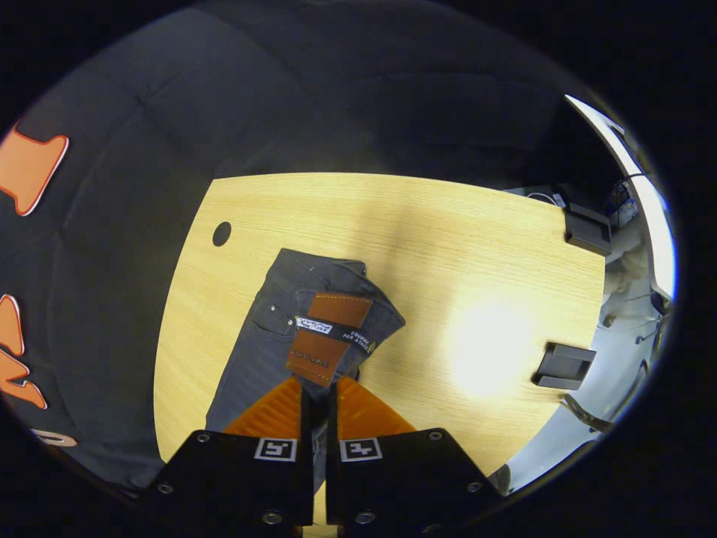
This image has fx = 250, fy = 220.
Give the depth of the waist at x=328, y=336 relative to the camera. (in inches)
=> 4.8 inches
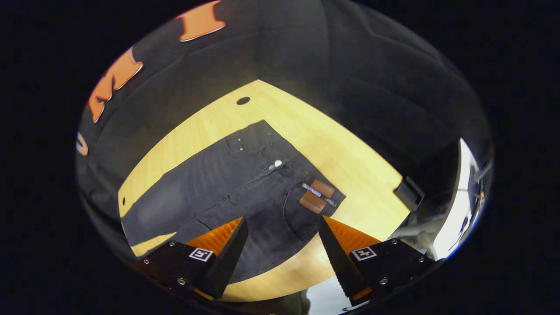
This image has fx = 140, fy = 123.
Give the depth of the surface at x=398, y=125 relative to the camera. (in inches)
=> 19.9 inches
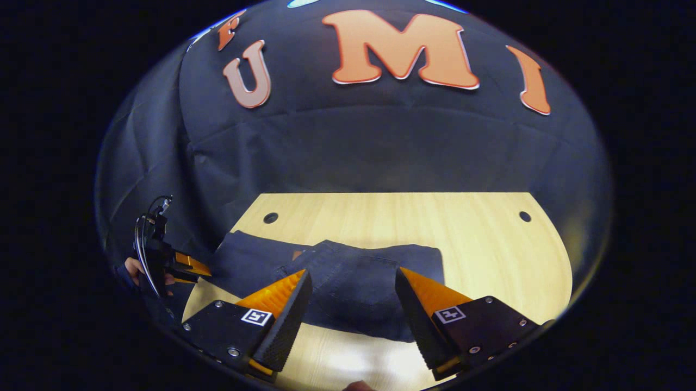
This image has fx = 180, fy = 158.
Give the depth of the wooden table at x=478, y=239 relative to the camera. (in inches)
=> 13.0 inches
